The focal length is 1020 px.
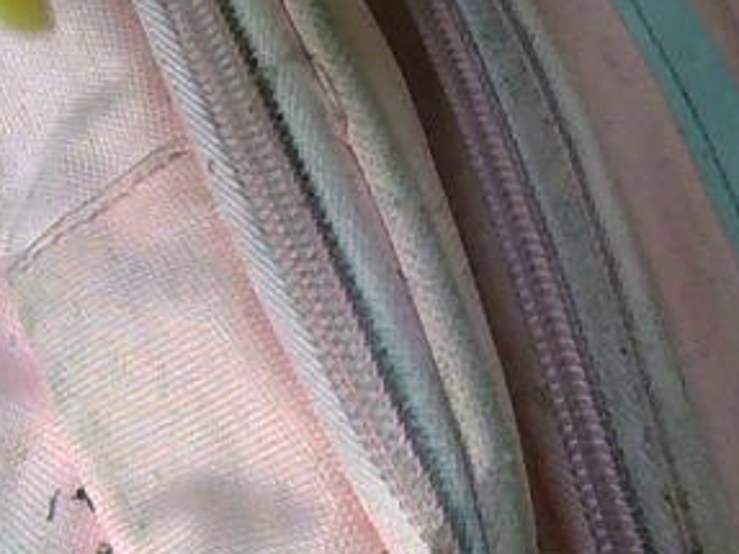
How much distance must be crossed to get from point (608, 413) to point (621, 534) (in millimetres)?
12

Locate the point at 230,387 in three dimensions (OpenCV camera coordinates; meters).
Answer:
(-0.015, 0.012, 0.113)

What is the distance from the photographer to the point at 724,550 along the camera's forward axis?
0.108 m

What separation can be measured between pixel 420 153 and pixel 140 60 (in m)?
0.037

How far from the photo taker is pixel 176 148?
11.9 cm

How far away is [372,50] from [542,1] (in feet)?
0.086

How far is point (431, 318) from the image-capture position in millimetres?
99

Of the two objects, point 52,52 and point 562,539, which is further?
point 52,52

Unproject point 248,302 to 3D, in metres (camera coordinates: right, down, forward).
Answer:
(-0.013, 0.003, 0.113)

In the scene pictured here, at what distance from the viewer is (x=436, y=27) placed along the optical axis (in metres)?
0.118

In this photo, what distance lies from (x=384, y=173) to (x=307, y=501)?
0.035 m

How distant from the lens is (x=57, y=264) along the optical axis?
0.418 ft

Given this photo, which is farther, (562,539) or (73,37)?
(73,37)

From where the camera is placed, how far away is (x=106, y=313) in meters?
0.123

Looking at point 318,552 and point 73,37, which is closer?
point 318,552

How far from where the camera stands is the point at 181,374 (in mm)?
117

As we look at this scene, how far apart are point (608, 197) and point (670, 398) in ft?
0.079

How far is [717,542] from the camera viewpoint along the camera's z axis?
107mm

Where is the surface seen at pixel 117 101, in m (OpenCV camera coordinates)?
(-0.029, -0.021, 0.123)

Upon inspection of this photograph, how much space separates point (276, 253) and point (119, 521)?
0.136 ft

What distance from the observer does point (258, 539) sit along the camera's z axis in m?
0.109
